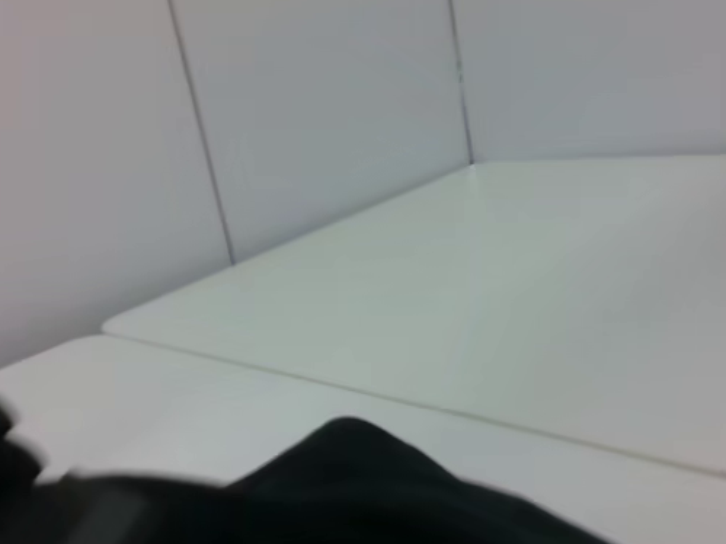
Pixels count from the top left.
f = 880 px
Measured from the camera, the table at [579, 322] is 23.1 in away.
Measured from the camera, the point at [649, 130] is 39.4 in away.
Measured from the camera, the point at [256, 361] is 24.9 in away.
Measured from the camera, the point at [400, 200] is 42.0 in away.
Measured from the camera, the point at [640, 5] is 37.8 in away.
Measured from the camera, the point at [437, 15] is 43.5 in away.
